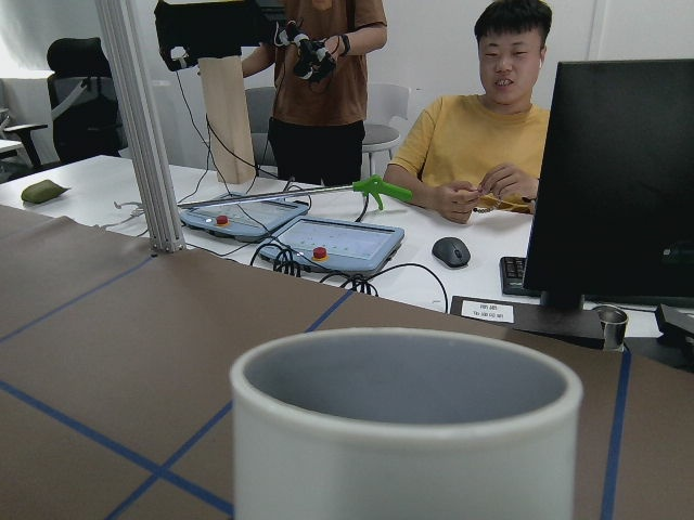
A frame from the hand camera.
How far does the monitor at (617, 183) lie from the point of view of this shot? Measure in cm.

Estimated at 63.5 centimeters.

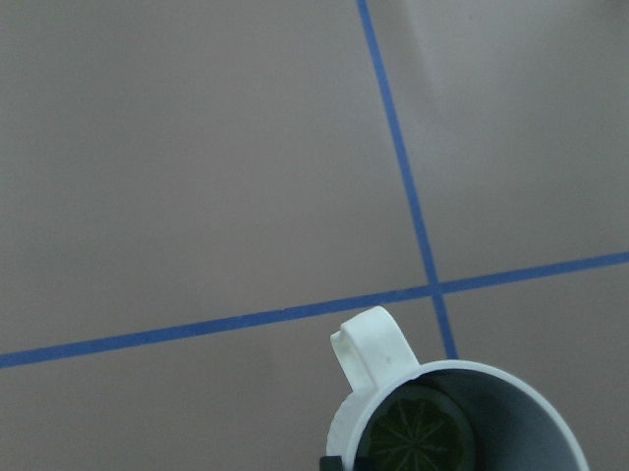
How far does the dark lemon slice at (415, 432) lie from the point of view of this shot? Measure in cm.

Estimated at 21.8 centimeters.

